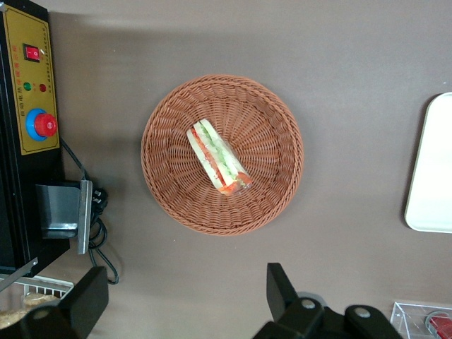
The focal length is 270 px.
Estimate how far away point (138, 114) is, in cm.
53.7
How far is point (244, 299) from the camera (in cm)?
61.8
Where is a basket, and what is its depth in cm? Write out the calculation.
Position in the image: (272, 201)
Opposite edges: (140, 155), (303, 155)
Size in the image = 303 - 140 = 163 px
Physical size: about 29.0 cm
Distance from the camera = focal length * physical size / size in the image = 270 * 29.0 / 163 = 48.0 cm
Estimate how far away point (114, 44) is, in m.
0.511
